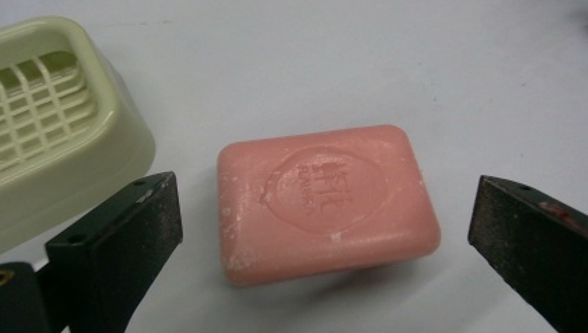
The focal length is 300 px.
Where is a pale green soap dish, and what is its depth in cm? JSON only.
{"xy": [78, 144], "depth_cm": 10.9}
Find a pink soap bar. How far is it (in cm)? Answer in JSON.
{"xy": [325, 208], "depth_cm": 10.3}
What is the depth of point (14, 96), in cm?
13.9
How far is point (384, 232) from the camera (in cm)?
10.0
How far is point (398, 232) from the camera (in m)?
0.100
